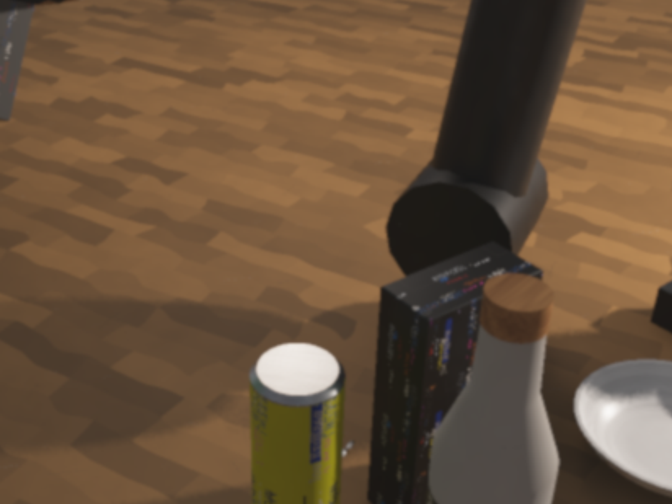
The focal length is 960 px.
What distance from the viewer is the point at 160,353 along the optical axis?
75.6 cm

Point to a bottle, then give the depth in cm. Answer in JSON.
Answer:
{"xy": [488, 495], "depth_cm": 45.1}

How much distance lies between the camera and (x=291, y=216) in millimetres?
952

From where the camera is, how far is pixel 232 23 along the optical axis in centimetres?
146.2

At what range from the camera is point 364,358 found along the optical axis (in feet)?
2.496

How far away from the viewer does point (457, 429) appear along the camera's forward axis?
18.02 inches

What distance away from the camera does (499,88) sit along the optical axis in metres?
0.625

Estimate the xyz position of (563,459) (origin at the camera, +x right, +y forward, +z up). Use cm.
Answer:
(15.5, 67.3, -14.1)

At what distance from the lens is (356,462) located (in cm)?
66.2

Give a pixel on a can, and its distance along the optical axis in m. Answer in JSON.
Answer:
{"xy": [296, 454], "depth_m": 0.529}

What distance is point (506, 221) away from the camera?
0.655 meters
